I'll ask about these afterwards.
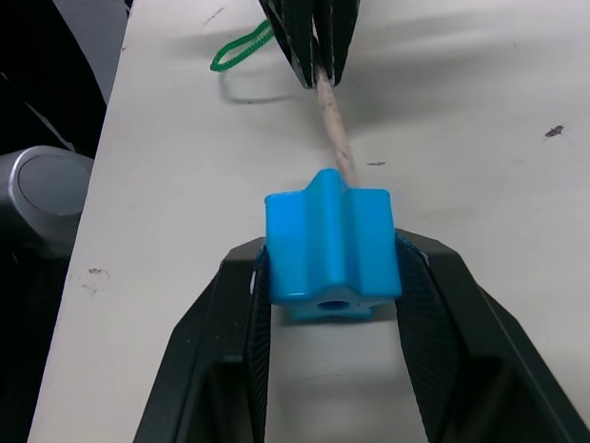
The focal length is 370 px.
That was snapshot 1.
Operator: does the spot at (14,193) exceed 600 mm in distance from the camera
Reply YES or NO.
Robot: NO
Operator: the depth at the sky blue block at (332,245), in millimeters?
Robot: 78 mm
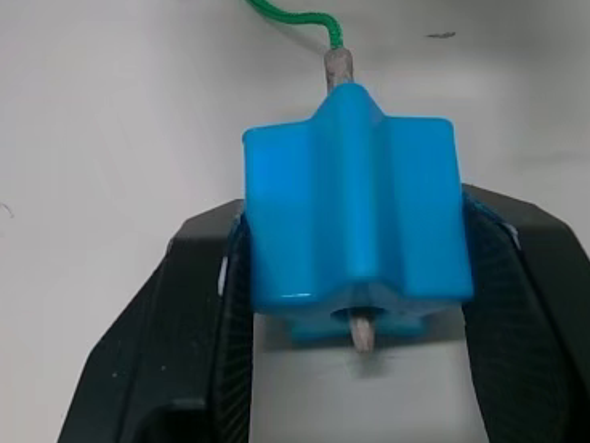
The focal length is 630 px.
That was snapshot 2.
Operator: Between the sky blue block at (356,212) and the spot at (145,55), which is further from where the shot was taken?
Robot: The spot at (145,55)
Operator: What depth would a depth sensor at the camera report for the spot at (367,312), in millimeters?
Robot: 89 mm
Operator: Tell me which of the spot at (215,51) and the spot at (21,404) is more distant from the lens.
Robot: The spot at (215,51)
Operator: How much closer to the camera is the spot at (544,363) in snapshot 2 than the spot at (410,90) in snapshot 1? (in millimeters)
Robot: 62 mm
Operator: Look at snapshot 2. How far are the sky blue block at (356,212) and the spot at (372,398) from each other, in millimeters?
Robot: 29 mm
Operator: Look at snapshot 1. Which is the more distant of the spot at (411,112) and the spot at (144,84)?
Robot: The spot at (144,84)
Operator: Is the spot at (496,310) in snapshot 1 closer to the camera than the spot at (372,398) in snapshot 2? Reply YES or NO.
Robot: YES
